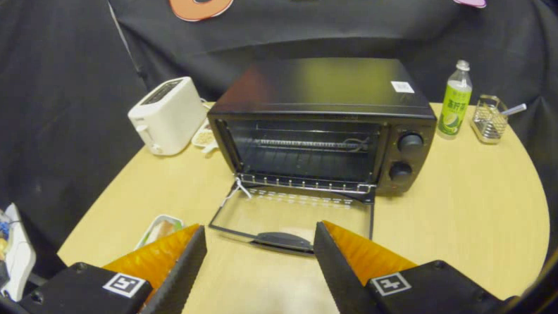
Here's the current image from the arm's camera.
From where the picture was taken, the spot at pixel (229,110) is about 33.6 centimetres away.
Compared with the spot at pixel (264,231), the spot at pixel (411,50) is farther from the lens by 20.3 centimetres.
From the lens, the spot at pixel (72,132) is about 70.8 centimetres away.
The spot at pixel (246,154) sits 44.0 centimetres from the camera.
